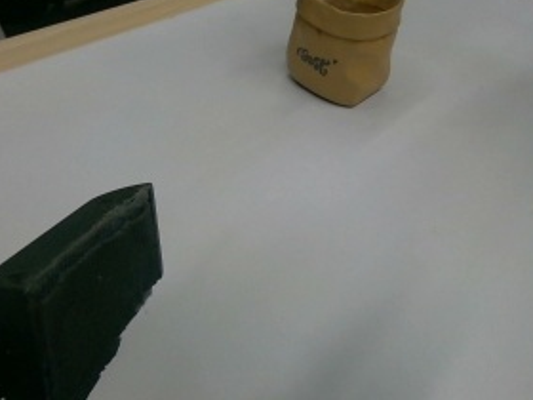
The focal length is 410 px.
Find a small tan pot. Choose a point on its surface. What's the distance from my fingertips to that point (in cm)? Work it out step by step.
Where the fingertips would meet: pixel (358, 198), depth ≈ 11.4 cm
Small tan pot: pixel (347, 23), depth ≈ 28.1 cm
Ahead = object depth - fingertip depth = 28.1 - 11.4 = 16.7 cm
Right of the fingertips ≈ 0.6 cm
Down from the fingertips ≈ -10.8 cm
Total distance = sqrt(ahead^2 + right^2 + down^2) = sqrt(16.7^2 + 0.6^2 + (-10.8)^2) = 19.9 cm
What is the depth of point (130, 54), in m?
0.358
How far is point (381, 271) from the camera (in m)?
0.229
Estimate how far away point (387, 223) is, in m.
0.253
